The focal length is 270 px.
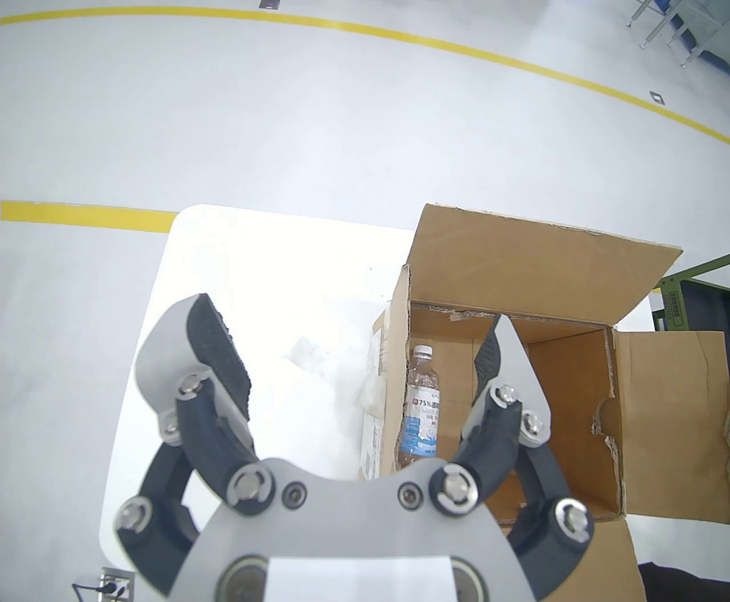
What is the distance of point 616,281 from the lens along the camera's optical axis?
0.30m

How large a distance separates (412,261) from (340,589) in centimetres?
26.5

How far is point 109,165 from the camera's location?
114.1 cm

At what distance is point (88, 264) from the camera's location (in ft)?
3.37

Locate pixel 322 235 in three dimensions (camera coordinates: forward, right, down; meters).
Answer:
(0.514, -0.062, -0.128)

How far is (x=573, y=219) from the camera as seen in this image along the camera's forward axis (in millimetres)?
1378

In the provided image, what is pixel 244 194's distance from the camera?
1.19 metres

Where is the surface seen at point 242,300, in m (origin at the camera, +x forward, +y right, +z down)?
(0.464, -0.194, -0.006)

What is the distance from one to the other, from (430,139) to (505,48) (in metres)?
1.07

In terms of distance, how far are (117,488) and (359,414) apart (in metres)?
0.37

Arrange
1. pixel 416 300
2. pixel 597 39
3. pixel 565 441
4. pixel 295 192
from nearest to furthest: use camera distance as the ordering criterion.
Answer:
pixel 416 300 < pixel 565 441 < pixel 295 192 < pixel 597 39

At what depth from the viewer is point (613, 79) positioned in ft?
5.82

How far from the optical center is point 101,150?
3.784 feet

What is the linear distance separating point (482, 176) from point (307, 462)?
1495mm

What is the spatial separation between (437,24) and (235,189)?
1742 millimetres

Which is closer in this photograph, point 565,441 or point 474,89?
point 565,441

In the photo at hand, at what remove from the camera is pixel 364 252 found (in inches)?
20.25

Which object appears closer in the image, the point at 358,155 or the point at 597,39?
the point at 358,155

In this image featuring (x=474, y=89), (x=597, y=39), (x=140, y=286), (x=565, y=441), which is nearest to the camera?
(x=565, y=441)

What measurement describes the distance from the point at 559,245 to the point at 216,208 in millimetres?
539

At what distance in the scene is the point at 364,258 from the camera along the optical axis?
51.1cm

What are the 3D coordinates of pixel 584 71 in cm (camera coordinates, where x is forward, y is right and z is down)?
(173.7, 162.7, -165.0)
